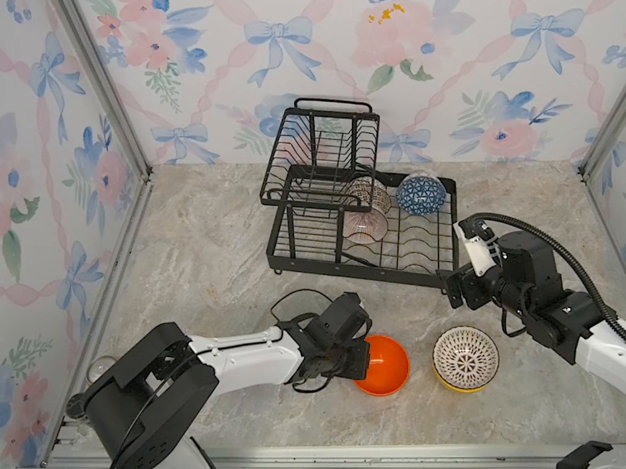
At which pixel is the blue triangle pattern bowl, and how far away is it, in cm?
(418, 194), 113.3 cm
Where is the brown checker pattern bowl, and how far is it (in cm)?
(380, 198), 111.2 cm
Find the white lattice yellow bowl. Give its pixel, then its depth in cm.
(464, 358), 86.8 cm
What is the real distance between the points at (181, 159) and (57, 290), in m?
0.471
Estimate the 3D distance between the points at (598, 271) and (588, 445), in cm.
45.2
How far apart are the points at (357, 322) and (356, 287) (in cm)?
28.5
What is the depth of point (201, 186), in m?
1.193
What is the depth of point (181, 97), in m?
1.100
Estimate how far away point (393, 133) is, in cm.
119.1
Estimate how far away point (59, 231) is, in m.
0.900
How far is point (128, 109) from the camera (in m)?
1.120
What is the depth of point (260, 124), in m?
1.157
